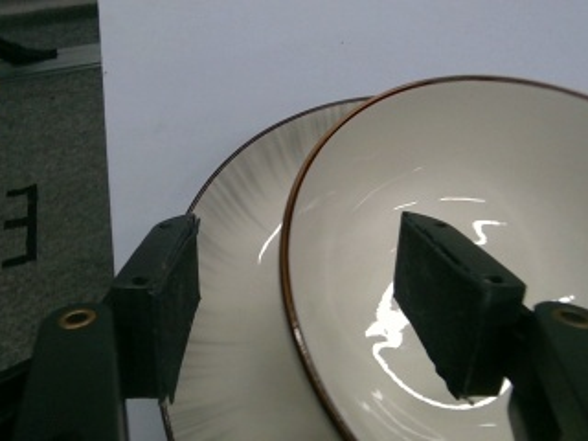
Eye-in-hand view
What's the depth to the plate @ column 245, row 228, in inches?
about 6.0 in
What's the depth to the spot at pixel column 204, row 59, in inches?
about 8.6 in
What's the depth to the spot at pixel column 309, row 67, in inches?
about 8.7 in
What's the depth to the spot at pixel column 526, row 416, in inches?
about 2.7 in
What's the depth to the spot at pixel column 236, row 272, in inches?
about 5.8 in
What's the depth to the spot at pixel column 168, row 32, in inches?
about 8.9 in
